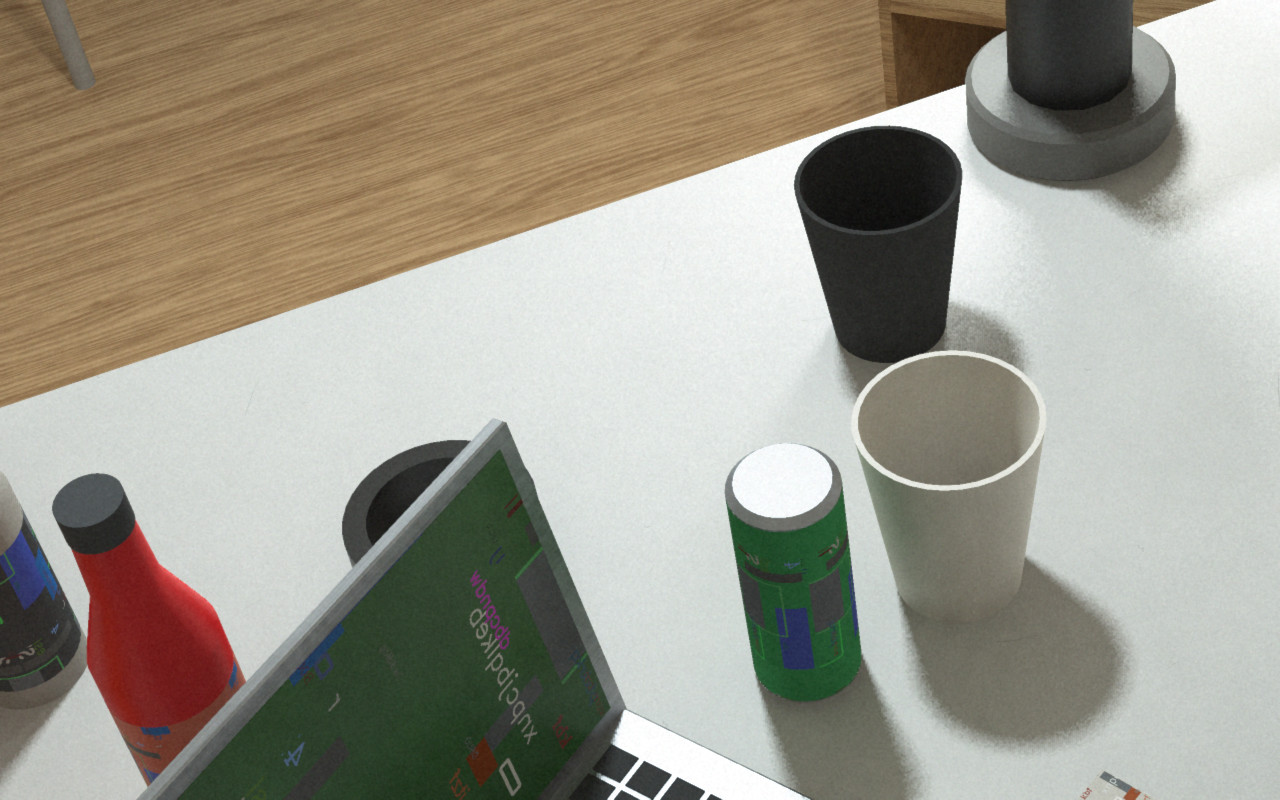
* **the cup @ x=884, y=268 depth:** 119 cm.
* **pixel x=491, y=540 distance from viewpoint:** 100 cm.
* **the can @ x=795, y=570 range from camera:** 103 cm.
